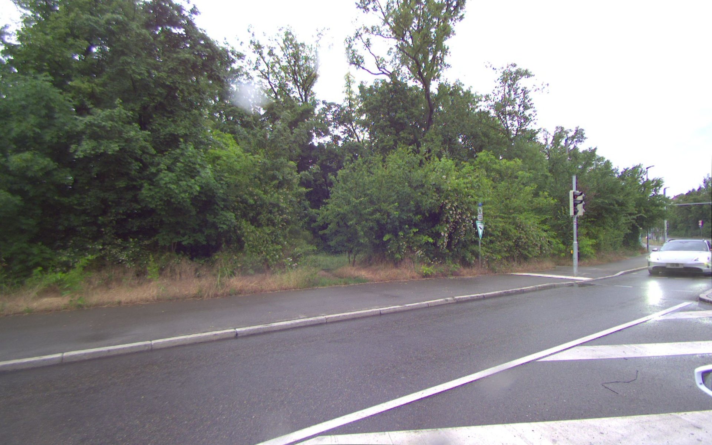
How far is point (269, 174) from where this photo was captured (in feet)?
42.2

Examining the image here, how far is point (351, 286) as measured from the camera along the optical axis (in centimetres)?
1259

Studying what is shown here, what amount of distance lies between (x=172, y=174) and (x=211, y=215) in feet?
5.98

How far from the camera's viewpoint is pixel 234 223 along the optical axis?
1182cm

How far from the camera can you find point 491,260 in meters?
15.7

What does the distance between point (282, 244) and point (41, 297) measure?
6311mm

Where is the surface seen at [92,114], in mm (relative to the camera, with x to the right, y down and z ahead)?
(-6344, -2535, 8695)

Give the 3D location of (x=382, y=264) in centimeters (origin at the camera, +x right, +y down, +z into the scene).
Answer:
(93, 147, 1413)

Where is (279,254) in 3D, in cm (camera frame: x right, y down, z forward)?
(-268, 94, 1235)

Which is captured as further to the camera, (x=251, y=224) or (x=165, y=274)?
(x=251, y=224)

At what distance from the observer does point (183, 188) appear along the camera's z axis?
9.92m

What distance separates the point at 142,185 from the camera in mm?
9585

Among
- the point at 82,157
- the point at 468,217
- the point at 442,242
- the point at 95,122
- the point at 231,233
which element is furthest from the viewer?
the point at 468,217

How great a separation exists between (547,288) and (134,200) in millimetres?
11865

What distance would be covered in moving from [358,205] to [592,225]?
17.5 meters

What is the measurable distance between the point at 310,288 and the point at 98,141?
21.0 feet

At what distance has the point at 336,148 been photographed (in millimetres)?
26597

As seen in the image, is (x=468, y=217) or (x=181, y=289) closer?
(x=181, y=289)

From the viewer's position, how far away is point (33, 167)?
8.51 meters

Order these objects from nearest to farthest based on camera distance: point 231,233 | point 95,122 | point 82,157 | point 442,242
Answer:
point 95,122
point 82,157
point 231,233
point 442,242

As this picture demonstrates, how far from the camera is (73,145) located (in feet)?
27.7

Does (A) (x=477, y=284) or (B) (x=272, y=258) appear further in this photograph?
(B) (x=272, y=258)

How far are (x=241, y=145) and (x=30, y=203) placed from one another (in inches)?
223
